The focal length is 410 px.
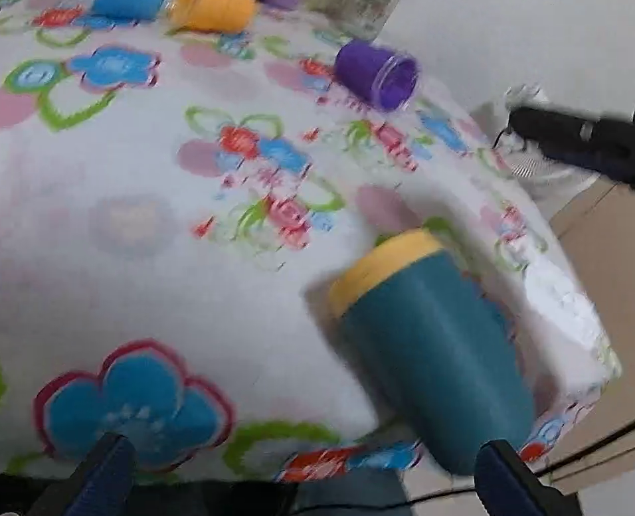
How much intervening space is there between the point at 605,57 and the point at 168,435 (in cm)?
128.6

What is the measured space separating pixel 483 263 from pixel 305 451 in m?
0.216

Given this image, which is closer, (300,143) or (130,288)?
(130,288)

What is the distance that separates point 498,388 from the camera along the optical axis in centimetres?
16.1

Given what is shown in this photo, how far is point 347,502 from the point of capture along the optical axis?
0.334m

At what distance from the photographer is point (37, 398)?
12.3 cm

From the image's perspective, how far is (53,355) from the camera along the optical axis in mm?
136

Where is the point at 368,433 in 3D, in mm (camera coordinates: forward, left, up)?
(191, -26, -87)

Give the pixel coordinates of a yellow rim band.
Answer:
[389, 269]

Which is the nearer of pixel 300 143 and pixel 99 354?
pixel 99 354

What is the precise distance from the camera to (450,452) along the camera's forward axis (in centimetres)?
16.0

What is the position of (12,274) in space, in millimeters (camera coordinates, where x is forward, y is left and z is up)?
(148, 138, -2)

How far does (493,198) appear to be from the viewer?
0.419 m

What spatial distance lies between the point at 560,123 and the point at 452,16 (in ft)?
2.567

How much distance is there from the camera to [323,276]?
0.228m

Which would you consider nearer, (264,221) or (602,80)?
(264,221)

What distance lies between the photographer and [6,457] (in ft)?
0.382

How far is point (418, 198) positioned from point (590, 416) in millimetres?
1204
